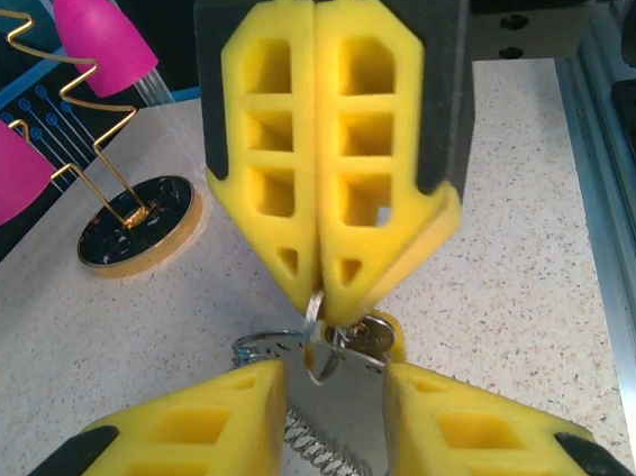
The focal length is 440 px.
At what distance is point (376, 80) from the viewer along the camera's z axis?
8.4cm

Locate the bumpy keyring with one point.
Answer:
[320, 456]

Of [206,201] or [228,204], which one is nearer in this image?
[228,204]

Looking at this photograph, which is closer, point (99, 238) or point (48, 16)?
point (99, 238)

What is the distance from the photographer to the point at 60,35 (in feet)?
1.495

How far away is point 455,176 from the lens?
0.258ft

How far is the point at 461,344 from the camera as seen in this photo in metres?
0.311

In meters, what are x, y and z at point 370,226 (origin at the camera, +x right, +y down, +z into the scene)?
(0.012, -0.003, 0.098)

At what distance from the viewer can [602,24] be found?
0.527m

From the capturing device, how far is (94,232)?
0.533 metres

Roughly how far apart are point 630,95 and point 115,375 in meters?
0.555

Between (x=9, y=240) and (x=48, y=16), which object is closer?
(x=9, y=240)

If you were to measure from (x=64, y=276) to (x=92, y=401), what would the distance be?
0.665ft

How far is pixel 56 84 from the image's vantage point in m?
0.691

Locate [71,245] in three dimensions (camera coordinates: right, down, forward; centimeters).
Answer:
(-32.1, 0.9, 57.4)

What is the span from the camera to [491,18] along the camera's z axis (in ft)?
0.338

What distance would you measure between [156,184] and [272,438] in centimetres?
53.3

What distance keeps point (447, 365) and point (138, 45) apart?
45.6 cm
